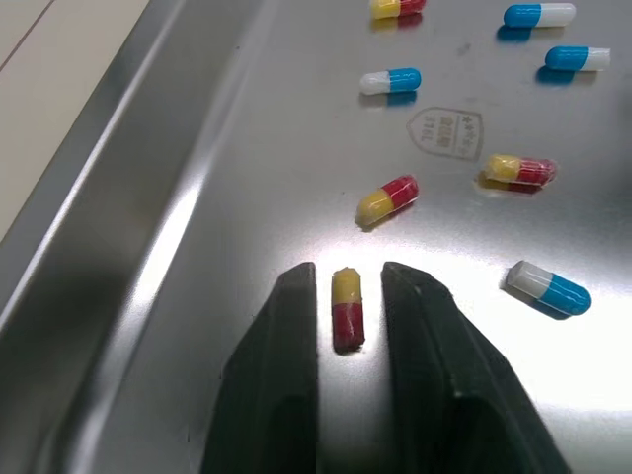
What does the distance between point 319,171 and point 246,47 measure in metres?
0.06

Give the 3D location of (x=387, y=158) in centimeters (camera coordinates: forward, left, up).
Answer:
(12.2, -2.2, 2.4)

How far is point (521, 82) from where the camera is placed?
0.13m

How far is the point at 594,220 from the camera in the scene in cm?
10.9

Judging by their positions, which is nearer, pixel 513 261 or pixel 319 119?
pixel 513 261

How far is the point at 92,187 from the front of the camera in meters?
0.10

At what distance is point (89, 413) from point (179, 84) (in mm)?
97

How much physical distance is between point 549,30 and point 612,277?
9.5 centimetres

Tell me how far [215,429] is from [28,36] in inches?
7.07

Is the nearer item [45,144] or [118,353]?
[118,353]

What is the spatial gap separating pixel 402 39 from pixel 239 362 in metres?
0.13

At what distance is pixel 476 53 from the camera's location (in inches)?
5.44

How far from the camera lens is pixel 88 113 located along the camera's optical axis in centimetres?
10.5

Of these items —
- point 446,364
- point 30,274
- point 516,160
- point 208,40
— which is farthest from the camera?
point 208,40

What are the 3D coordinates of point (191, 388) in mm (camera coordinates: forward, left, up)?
(97, 31, -38)

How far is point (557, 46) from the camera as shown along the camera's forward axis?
12.9 cm

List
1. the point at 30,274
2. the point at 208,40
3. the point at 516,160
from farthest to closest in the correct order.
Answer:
the point at 208,40
the point at 516,160
the point at 30,274

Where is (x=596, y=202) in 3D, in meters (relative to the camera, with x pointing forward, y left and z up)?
(0.111, -0.080, 0.010)

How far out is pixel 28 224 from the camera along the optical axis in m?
0.09

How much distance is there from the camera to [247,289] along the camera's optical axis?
10.6cm

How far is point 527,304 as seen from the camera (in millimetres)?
100

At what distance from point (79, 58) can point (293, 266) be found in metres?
0.12

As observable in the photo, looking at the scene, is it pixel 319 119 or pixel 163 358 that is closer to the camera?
pixel 163 358
